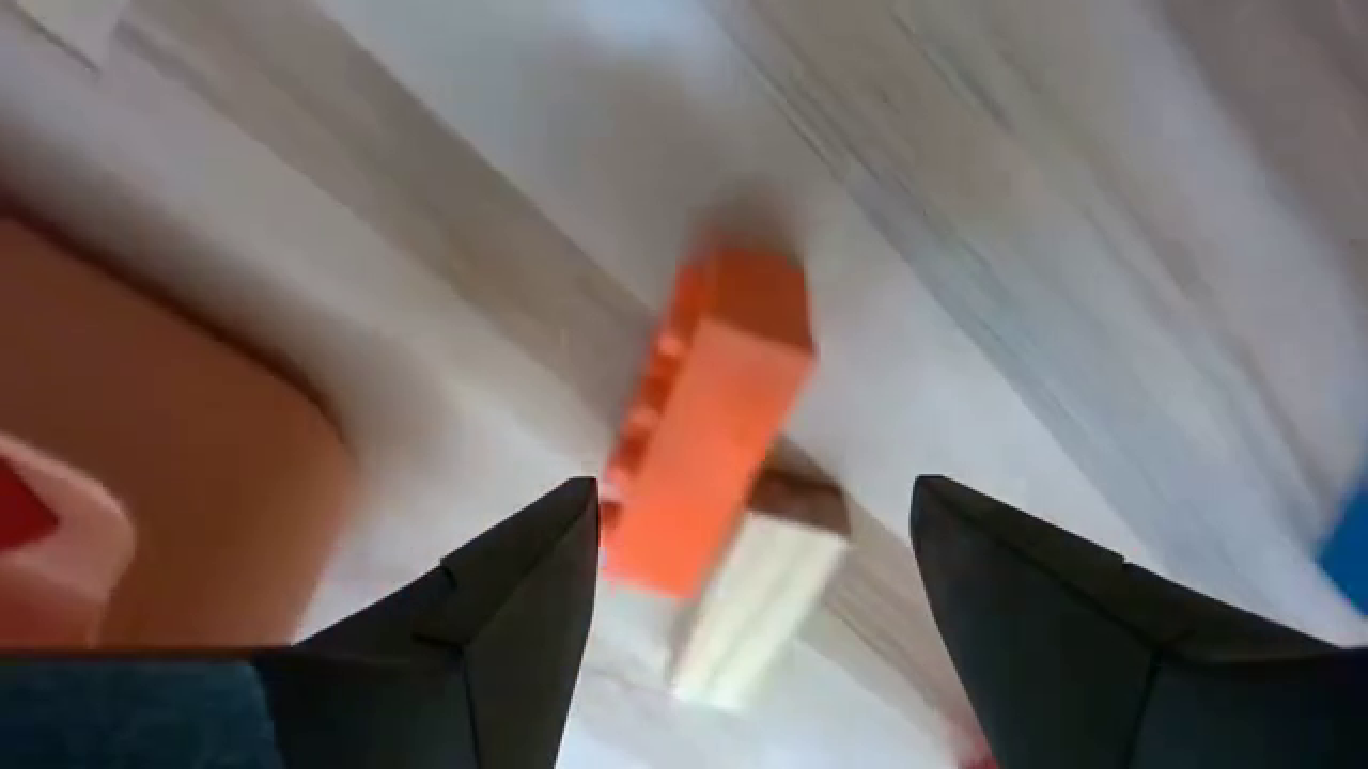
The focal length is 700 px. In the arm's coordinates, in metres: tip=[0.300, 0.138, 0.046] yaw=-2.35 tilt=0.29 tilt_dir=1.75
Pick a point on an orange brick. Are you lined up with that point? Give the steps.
Orange brick: at (706, 428)
Going straight down, the gripper lands at: (760, 465)
Offset right in the image ≈ -0.009 m
Offset up in the image ≈ 0.008 m
Image right, in the arm's axes = (cos(yaw), sin(yaw)) = (cos(-2.35), sin(-2.35)) = (-0.703, -0.711)
Image up, in the arm's axes = (-sin(yaw), cos(yaw)) = (0.711, -0.703)
Move = offset right * image right + offset up * image up = -0.009 * (-0.703, -0.711) + 0.008 * (0.711, -0.703) = (0.012, 0.001) m
Target = tip + move = (0.300, 0.138) + (0.012, 0.001) = (0.312, 0.139) m
Distance to move = sqrt(0.012^2 + 0.001^2) = 0.012 m
Lined up (within 0.02 m)? 0.012 < 0.02, so yes
